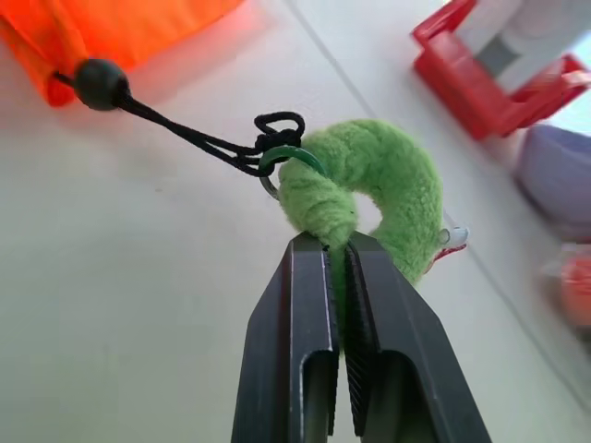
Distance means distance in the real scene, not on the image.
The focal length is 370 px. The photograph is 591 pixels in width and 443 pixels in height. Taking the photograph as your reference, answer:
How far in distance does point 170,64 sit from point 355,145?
0.135 m

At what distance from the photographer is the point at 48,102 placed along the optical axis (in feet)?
0.481

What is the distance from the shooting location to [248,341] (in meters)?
0.063

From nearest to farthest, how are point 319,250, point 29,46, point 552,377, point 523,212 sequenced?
1. point 319,250
2. point 29,46
3. point 552,377
4. point 523,212

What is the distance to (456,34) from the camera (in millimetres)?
322

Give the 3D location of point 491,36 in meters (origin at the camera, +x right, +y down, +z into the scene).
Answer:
(0.169, -0.156, 0.304)

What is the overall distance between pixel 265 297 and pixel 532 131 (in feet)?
1.014

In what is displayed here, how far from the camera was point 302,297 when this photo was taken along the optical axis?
0.066m

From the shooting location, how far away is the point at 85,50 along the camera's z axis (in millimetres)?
149

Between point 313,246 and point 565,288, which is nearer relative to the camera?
point 313,246

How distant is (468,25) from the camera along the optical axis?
0.314m

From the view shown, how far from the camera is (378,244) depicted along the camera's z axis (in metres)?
0.085

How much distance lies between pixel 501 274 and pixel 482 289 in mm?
31

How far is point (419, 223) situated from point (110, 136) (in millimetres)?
127

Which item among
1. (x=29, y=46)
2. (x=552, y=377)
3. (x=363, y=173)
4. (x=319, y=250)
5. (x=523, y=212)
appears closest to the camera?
(x=319, y=250)

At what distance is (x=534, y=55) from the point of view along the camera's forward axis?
0.968 ft

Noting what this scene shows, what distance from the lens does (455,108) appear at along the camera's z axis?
0.332 m

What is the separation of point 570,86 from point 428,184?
295 millimetres

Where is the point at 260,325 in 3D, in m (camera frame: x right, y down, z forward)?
(-0.005, 0.018, 0.064)

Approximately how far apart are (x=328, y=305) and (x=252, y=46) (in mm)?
231

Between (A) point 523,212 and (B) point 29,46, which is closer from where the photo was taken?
(B) point 29,46

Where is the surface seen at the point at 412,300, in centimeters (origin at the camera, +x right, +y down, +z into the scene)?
(2.2, 1.5, 6.8)
